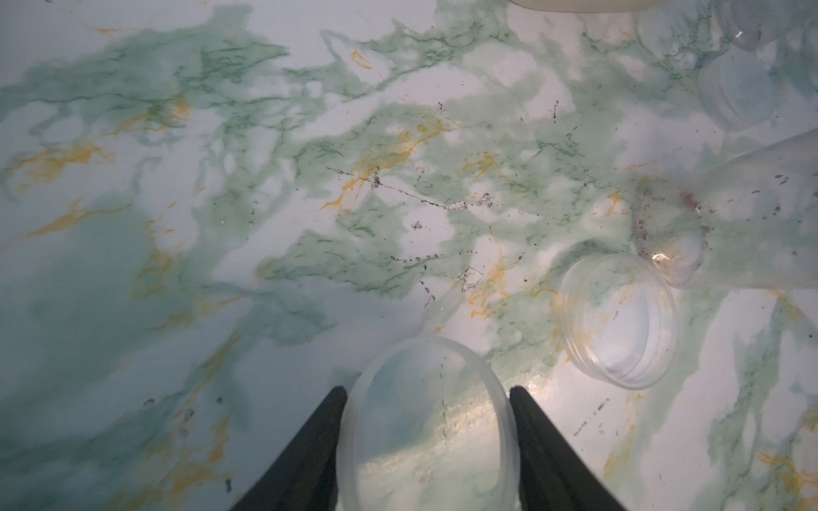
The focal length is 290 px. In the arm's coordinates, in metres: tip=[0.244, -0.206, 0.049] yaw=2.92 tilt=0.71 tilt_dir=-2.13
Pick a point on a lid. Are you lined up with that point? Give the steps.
Lid: at (425, 438)
Where the gripper would land if lowered vertically: (401, 375)
Gap right in the image ≈ 0.011 m
Gap up in the image ≈ -0.026 m
Image right, in the arm's axes = (cos(yaw), sin(yaw)) = (cos(2.92), sin(2.92)) = (-0.976, 0.220)
Image up, in the arm's axes = (-sin(yaw), cos(yaw)) = (-0.220, -0.976)
Move = gap right × image right + gap up × image up = 0.011 × (-0.976, 0.220) + (-0.026) × (-0.220, -0.976) = (-0.005, 0.028) m
Target = tip + move = (0.244, -0.206) + (-0.005, 0.028) = (0.239, -0.178) m
Length of the move = √((-0.005)² + 0.028²) = 0.028 m
Lined up (within 0.02 m)? 0.028 ≥ 0.02, so no
